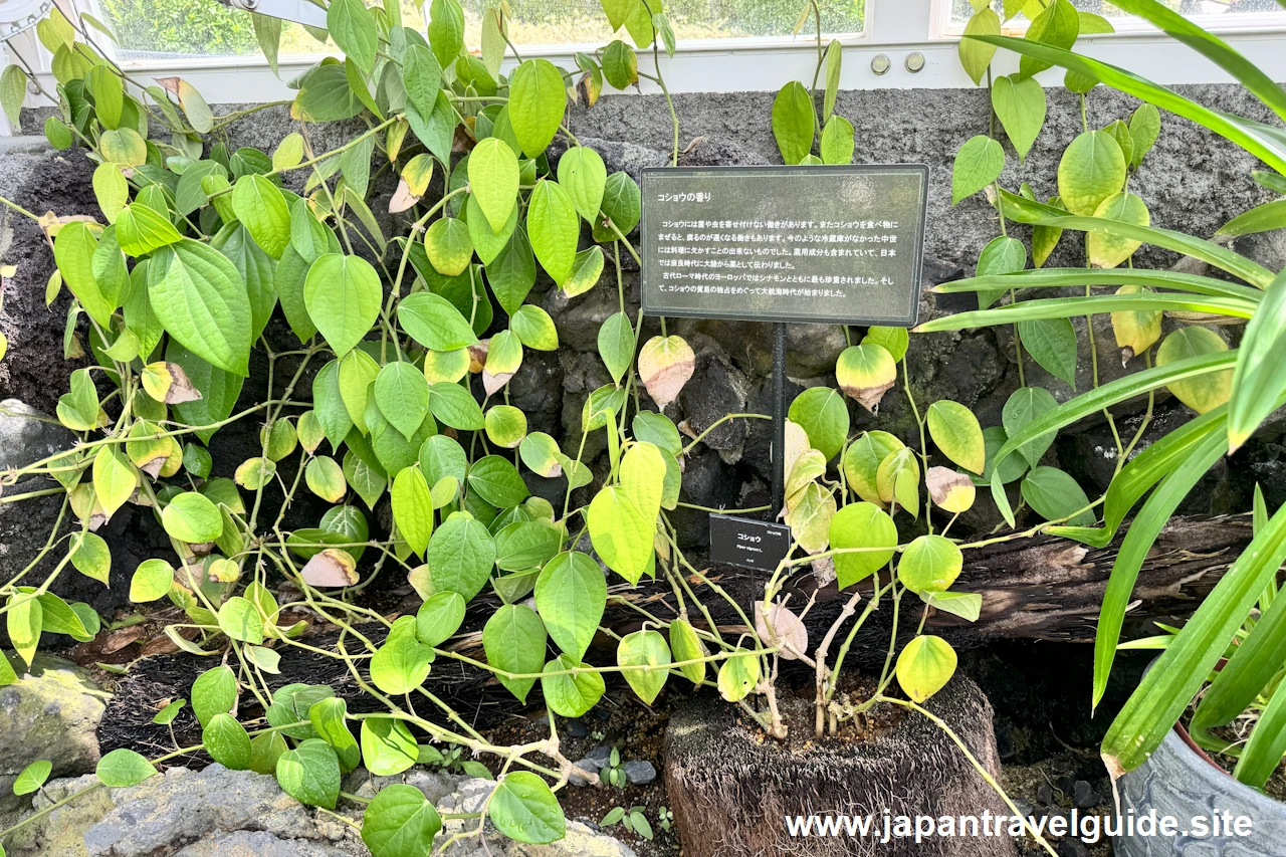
Tell me the distance from the camera to the yellowing leaf near <629, 513>. Measure in millimetres.
approximately 883 millimeters
Tell me the distance from the camera to the black information sign near <784, 242>. Measure in millimetres.
approximately 985 millimeters
Tell me the distance from the camera to the palm-like green leaf near <1089, 307>. Measure in millimetres.
approximately 821 millimeters
